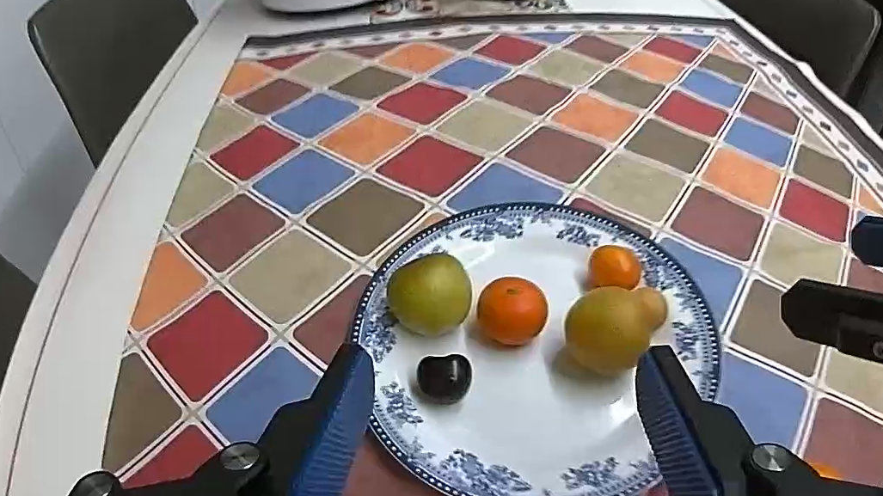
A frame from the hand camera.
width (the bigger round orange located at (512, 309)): 4.0 centimeters
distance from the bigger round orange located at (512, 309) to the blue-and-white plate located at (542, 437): 7.3 centimeters
